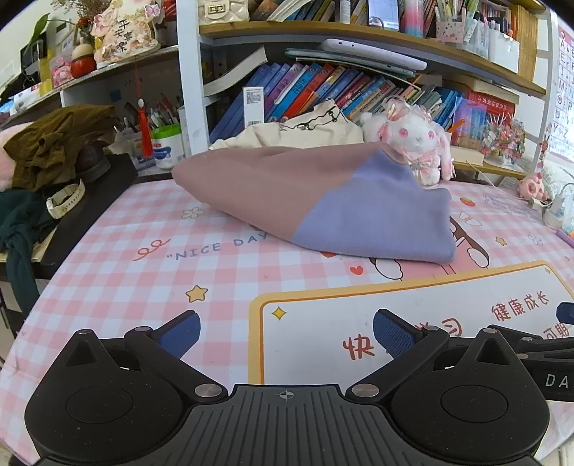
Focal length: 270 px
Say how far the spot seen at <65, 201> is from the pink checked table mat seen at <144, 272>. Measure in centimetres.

Around 29.6 centimetres, point to point.

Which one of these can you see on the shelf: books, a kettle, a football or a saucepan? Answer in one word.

Books

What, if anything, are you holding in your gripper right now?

Nothing

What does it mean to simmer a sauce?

Cook it gently, just below boiling

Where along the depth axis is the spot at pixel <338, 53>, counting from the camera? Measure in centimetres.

The camera is 43.8 centimetres from the spot at pixel <338, 53>.

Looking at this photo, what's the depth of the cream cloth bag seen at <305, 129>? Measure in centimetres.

Depth: 52.9 centimetres.

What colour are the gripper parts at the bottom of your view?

Black

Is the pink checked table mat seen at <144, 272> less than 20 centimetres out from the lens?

no

